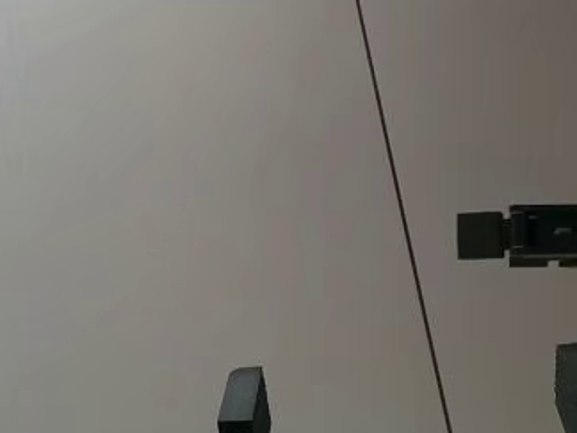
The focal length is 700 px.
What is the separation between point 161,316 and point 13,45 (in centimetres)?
18.1

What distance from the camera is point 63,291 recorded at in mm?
413

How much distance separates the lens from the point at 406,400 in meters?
0.524

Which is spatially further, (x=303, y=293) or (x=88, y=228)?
(x=303, y=293)

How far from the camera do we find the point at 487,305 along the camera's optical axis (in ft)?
1.920

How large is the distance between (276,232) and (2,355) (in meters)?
0.183

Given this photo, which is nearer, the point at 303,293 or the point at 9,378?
the point at 9,378

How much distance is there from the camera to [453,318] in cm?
56.4

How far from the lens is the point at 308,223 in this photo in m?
0.509

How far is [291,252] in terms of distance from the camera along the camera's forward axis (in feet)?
1.630

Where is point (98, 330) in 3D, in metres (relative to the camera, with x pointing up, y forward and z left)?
(-0.063, 0.419, 0.105)

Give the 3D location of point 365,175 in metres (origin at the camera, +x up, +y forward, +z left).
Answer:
(0.032, 0.544, -0.060)

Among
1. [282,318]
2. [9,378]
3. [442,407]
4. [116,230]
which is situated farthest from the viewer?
[442,407]

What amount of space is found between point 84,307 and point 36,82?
133 mm

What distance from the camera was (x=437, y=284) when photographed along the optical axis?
0.562 meters

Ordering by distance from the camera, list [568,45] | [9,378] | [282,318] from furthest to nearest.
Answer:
[568,45] → [282,318] → [9,378]

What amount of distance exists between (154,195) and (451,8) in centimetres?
34.6

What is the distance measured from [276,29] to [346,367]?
0.827ft

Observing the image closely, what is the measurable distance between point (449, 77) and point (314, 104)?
0.507ft

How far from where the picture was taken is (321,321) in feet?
1.635

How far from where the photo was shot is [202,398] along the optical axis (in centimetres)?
44.2

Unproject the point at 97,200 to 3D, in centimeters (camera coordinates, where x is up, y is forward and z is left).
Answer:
(1.0, 43.3, 11.2)

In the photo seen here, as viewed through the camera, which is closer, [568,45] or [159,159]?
[159,159]
